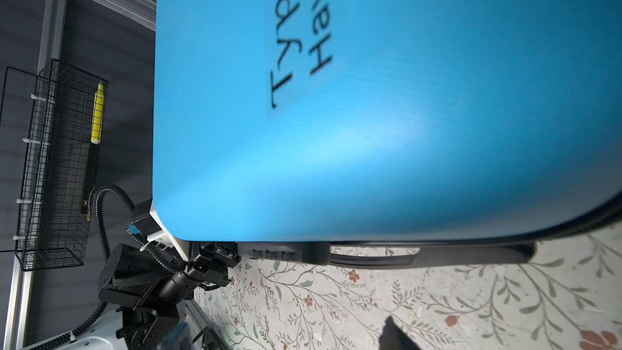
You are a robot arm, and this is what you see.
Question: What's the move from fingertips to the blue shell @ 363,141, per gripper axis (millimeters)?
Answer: right 19, up 74, back 7

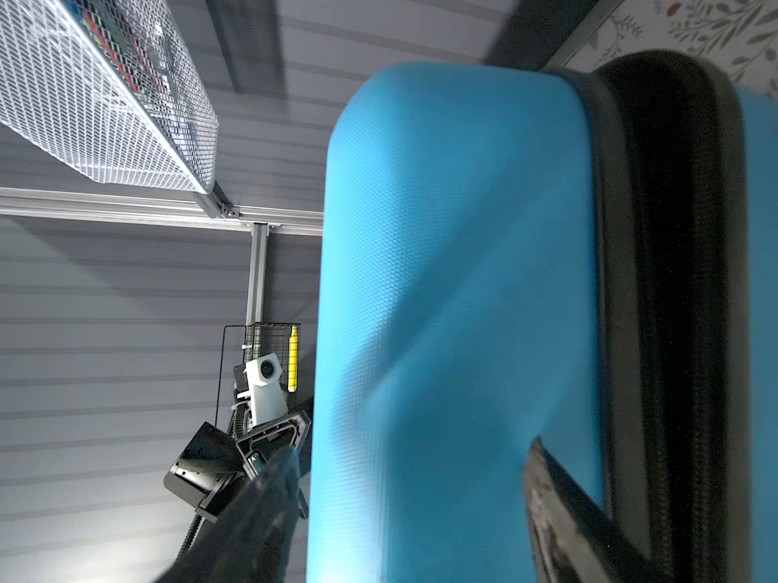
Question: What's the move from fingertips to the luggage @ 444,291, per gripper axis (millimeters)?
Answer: right 10, up 39, forward 23

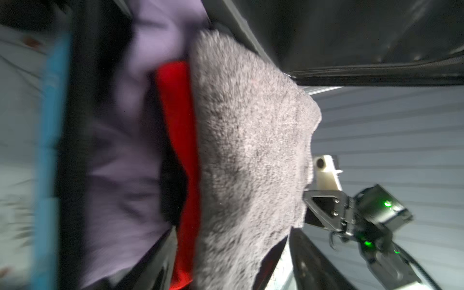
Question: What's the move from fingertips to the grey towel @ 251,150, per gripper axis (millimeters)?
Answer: right 16, up 29, forward 47

